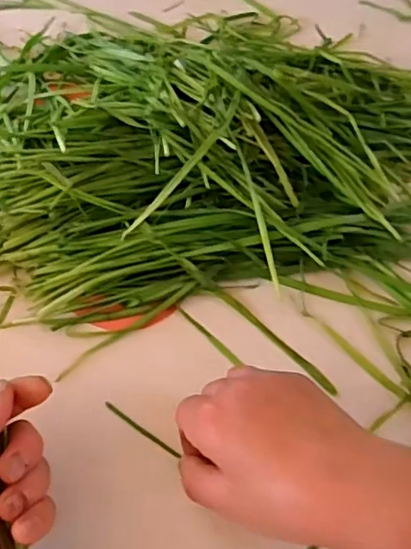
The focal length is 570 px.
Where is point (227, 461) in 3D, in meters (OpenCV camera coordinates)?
(0.010, 0.087, 0.273)

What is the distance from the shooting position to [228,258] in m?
0.406

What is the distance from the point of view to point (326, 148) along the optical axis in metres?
0.437

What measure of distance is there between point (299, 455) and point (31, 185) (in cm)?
27.7

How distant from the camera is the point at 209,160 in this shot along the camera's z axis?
1.365ft

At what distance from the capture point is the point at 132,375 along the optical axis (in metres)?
0.368

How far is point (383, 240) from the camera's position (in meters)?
0.420

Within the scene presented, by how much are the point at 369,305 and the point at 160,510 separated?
0.634 ft

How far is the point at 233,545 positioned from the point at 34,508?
0.115m

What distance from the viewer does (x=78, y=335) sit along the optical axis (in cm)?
38.1

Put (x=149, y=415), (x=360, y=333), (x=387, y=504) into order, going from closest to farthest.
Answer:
(x=387, y=504)
(x=149, y=415)
(x=360, y=333)

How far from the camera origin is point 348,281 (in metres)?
0.411

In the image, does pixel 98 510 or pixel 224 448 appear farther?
pixel 98 510

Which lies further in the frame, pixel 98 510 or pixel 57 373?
pixel 57 373

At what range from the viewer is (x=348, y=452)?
259 millimetres

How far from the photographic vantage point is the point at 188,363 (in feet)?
1.237

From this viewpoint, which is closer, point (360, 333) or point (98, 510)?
point (98, 510)

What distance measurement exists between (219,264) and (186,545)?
0.179 m

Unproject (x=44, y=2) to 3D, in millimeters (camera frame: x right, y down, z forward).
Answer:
(-184, -312, 620)

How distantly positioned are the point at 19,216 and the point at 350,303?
24.4 cm

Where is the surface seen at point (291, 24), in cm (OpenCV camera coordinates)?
(8.7, -25.5, 57.6)

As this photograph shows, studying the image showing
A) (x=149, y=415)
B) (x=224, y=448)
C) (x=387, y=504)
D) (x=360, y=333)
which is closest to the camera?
(x=387, y=504)

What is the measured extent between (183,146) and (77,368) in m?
0.173
